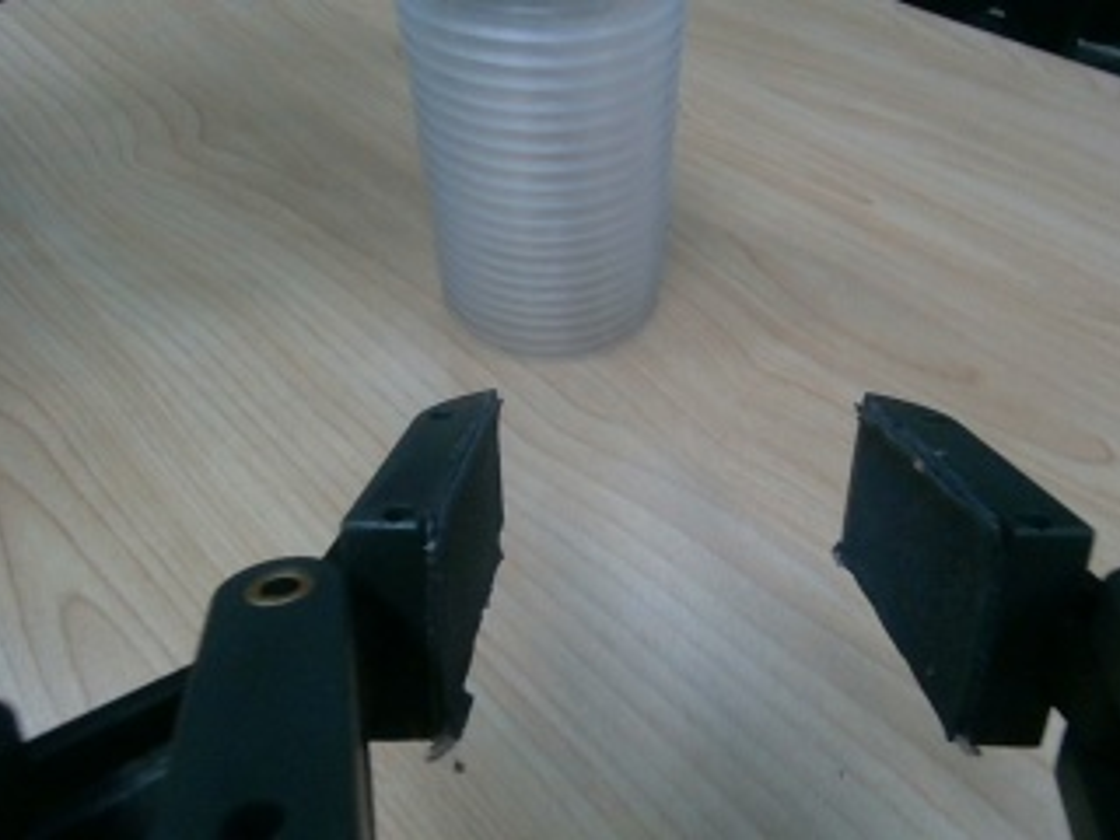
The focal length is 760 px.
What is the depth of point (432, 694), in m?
0.075
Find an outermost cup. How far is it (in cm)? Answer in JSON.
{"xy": [544, 75], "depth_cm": 16.3}
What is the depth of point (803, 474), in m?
0.207
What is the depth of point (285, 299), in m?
0.247
